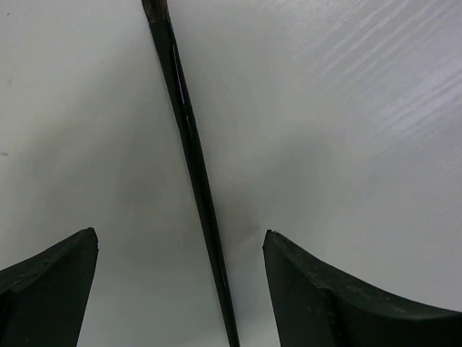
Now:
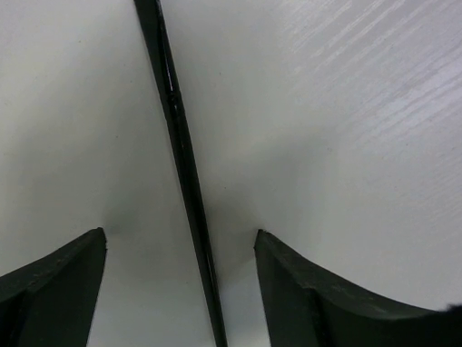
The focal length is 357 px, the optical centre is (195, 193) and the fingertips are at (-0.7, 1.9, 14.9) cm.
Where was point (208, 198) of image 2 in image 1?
[217, 198]
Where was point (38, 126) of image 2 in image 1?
[61, 135]
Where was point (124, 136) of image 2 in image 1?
[140, 143]
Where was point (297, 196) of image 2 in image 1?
[300, 195]
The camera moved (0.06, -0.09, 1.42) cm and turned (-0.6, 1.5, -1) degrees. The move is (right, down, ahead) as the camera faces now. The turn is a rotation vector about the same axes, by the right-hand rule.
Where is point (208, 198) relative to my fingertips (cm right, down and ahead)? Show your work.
Same point in image 1: (217, 198)
Lens distortion: small
Without the rotation = (217, 198) rotated by (0.6, -1.5, 1) degrees = (208, 195)
Disparity in y = 195 - 198 = -3 px, too small to triangulate
Estimated depth ≈ 14.5 cm
Right of the camera = (x - centre x) * depth / focal length = (208 - 195) * 14.5 / 357 = 0.5 cm
Down from the camera = (y - centre y) * depth / focal length = (198 - 193) * 14.5 / 357 = 0.2 cm
From the fingertips = (right, down, depth) - fingertips = (0.5, 0.2, 14.5) - (-0.7, 1.9, 14.9) = (1.2, -1.7, -0.4) cm
Would closing now pinch that exact spot? maybe
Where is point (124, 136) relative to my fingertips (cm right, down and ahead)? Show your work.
Same point in image 1: (140, 143)
Lens distortion: small
Without the rotation = (140, 143) rotated by (0.6, -1.5, 1) degrees = (131, 138)
Disparity in x = 131 - 124 = 7 px, too small to triangulate
Estimated depth ≈ 13.6 cm
Right of the camera = (x - centre x) * depth / focal length = (124 - 195) * 13.6 / 357 = -2.7 cm
Down from the camera = (y - centre y) * depth / focal length = (136 - 193) * 13.6 / 357 = -2.2 cm
From the fingertips = (right, down, depth) - fingertips = (-2.7, -2.2, 13.6) - (-0.7, 1.9, 14.9) = (-2.0, -4.1, -1.3) cm
Would closing now pinch that exact spot? no
